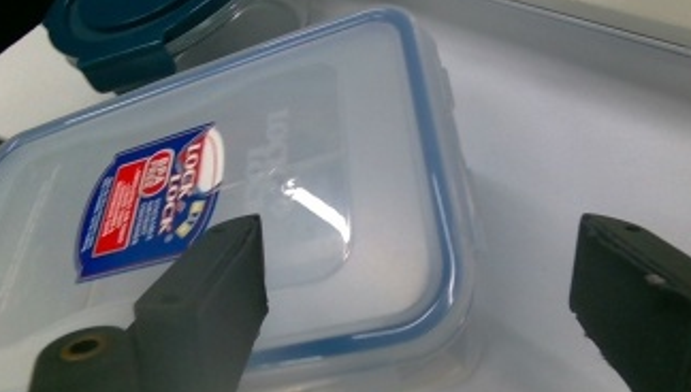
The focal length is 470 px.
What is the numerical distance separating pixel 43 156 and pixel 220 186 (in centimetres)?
9.8

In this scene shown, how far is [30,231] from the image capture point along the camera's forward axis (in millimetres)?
168

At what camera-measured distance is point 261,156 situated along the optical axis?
5.66 inches

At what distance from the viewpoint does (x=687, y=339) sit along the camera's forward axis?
0.207 ft

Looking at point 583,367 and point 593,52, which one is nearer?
point 583,367

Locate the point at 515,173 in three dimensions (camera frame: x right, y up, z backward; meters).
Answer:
(0.068, 0.009, -0.182)

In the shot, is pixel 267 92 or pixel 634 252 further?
pixel 267 92

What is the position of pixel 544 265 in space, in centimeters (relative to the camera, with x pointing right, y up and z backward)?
(7.1, -2.5, -15.9)

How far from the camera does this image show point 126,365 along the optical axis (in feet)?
0.194

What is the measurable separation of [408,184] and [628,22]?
0.143m

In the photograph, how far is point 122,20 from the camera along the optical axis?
232mm

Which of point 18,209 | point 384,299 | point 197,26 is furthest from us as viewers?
point 197,26

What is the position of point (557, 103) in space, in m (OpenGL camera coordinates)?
(0.090, 0.039, -0.192)

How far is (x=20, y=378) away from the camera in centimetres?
12.9

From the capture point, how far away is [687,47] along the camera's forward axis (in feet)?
0.580

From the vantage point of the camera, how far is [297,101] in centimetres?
15.2

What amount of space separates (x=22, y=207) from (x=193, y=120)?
0.075 meters

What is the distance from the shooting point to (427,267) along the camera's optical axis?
0.346 ft

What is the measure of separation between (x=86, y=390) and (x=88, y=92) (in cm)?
34.0

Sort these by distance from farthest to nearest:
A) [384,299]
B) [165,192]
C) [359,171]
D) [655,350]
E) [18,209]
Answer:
[18,209] > [165,192] > [359,171] > [384,299] > [655,350]

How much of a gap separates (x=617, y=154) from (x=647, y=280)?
0.117 m

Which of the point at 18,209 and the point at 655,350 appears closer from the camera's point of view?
the point at 655,350

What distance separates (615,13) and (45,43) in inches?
17.48
